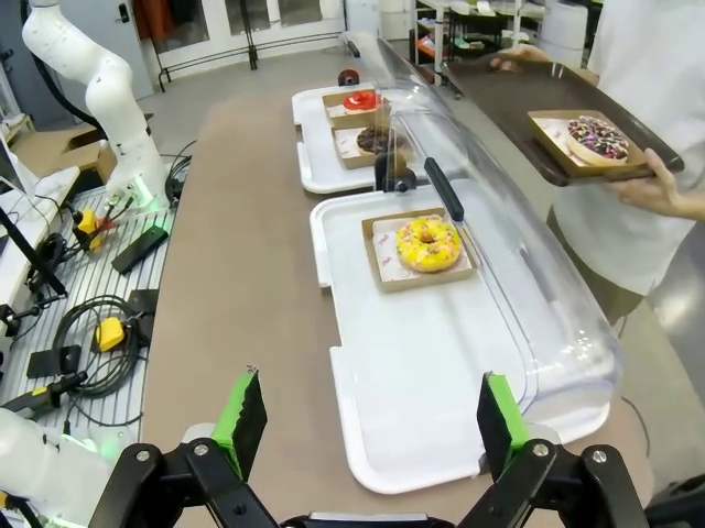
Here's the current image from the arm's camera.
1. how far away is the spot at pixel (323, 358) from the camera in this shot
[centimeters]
48.7
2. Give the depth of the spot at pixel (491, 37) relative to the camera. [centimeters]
262.3
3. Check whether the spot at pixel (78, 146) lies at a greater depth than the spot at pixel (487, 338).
yes
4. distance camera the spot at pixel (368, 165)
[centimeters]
73.1
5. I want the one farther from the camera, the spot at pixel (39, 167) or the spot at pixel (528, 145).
spot at pixel (39, 167)
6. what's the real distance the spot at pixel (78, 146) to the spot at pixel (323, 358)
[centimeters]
298.5
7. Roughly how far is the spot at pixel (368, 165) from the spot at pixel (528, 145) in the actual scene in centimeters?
32.9
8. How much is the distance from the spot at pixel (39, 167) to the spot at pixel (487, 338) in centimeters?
277.2
